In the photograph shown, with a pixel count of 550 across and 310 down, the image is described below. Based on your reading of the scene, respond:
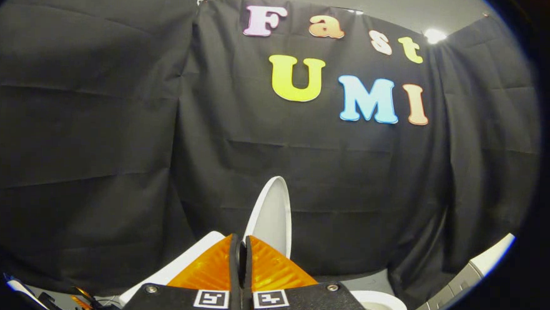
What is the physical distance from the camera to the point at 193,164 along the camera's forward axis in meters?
1.001

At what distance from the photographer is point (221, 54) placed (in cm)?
104.9

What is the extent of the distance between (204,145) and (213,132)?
3.74 inches

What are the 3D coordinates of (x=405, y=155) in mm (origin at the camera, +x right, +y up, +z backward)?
(787, -11, -1047)

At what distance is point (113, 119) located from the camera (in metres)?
0.622

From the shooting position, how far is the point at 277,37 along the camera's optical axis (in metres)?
1.097

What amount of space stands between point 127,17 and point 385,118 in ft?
4.954

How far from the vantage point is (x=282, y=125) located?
3.531 feet

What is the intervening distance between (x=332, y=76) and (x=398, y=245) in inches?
51.41

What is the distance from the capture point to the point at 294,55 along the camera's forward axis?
1.096m

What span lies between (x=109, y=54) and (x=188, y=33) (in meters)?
0.615

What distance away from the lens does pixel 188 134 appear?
99.6cm

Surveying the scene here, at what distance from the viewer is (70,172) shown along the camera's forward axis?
1.449 feet

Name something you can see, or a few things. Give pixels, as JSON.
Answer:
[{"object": "white toilet", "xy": [386, 306]}]

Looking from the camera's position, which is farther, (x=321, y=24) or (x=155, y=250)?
(x=321, y=24)

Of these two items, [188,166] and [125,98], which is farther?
[188,166]

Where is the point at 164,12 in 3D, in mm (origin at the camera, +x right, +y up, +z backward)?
(-593, 948, -765)
